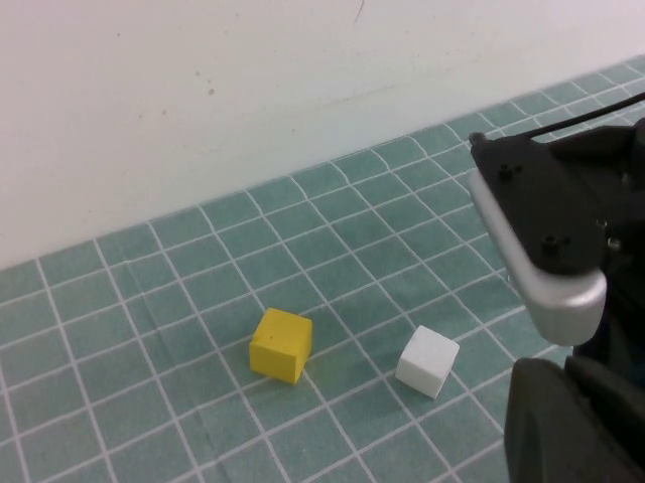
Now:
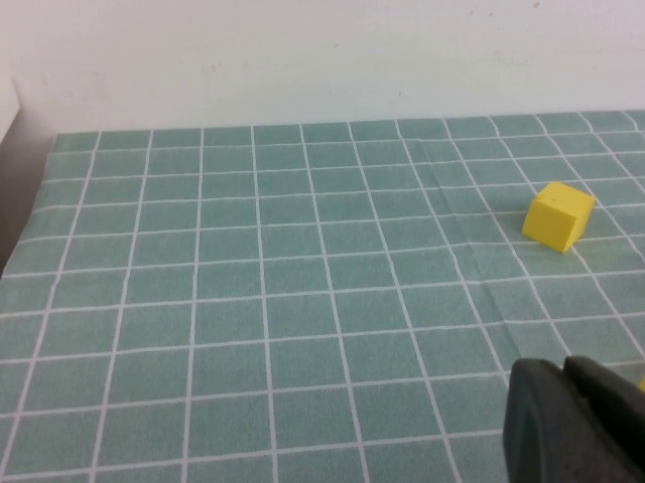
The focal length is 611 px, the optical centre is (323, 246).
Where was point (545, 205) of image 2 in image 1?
[264, 348]
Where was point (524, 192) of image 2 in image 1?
[249, 307]
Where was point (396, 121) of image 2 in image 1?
[96, 241]
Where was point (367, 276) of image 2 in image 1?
out of view
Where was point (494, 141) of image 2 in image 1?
[210, 240]
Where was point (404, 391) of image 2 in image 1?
out of view
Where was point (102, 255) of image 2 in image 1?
out of view
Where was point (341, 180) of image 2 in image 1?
[37, 356]
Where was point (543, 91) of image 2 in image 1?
[249, 166]
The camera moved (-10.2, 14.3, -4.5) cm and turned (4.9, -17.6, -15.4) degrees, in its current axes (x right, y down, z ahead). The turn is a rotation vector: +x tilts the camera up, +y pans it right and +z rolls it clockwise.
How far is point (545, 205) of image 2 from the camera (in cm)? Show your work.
Match in image 1: (264, 348)
Lens distortion: small
Corrected for the turn = (264, 348) rotated by (-4.9, 17.6, 15.4) degrees = (419, 409)
Shift in y = 409 - 205 = 204 px
Pixels from centre = 409 - 246 = 163 px
Depth = (focal length × move down - pixels from centre × move ahead) / shift = (611 × 14.3 - 163 × (-4.5)) / 204 = (8737.3 - (-733.5)) / 204 = 9470.8 / 204 = 46.4 cm
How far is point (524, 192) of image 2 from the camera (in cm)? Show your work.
Match in image 1: (249, 307)
Lens distortion: small
Corrected for the turn = (249, 307) rotated by (-4.9, 17.6, 15.4) degrees = (415, 364)
Shift in y = 364 - 192 = 172 px
Pixels from centre = 364 - 246 = 118 px
Depth = (focal length × move down - pixels from centre × move ahead) / shift = (611 × 14.3 - 118 × (-4.5)) / 172 = (8737.3 - (-531)) / 172 = 9268.3 / 172 = 53.9 cm
